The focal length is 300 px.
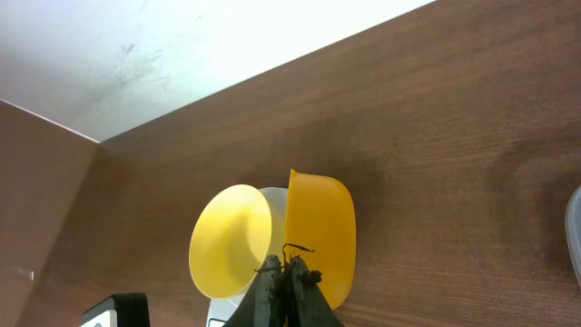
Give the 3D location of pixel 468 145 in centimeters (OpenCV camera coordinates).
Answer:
(18.0, -1.7, 29.2)

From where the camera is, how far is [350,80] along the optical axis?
16.79 inches

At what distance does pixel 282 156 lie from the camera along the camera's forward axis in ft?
1.439

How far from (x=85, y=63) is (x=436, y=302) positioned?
737mm

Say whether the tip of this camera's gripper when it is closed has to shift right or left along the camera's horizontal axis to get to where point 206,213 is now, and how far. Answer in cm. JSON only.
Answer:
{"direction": "left", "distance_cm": 9.7}

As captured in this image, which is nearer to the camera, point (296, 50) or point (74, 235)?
point (296, 50)

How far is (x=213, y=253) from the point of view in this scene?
34.9cm

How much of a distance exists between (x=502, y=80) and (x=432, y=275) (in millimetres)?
210

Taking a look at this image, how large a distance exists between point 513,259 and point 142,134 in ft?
2.662

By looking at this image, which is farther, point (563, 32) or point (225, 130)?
point (225, 130)

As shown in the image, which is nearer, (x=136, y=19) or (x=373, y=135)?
(x=373, y=135)

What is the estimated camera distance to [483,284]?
0.780 ft

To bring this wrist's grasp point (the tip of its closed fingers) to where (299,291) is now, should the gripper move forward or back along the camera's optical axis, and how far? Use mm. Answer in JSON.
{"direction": "back", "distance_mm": 26}

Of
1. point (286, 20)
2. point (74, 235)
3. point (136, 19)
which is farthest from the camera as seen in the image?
point (74, 235)

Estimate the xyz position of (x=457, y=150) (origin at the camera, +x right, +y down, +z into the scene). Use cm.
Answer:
(17.1, -1.3, 29.6)

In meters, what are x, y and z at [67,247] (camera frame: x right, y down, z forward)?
(-0.574, 0.220, 0.760)

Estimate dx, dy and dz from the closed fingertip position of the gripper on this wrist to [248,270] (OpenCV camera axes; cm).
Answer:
(-4.5, 8.7, 23.9)

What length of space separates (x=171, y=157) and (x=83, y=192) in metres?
0.433

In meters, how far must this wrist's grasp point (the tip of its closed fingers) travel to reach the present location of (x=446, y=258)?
0.224

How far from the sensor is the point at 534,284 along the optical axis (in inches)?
8.69

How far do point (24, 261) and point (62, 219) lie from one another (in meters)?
0.129

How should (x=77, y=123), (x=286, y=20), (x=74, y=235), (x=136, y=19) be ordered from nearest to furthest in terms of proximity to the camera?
1. (x=286, y=20)
2. (x=136, y=19)
3. (x=74, y=235)
4. (x=77, y=123)

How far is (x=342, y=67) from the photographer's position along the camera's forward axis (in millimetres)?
448

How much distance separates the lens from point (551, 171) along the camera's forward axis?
0.244 m

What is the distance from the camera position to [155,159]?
681 millimetres

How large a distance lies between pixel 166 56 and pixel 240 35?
0.548ft

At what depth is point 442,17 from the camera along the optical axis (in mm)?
379
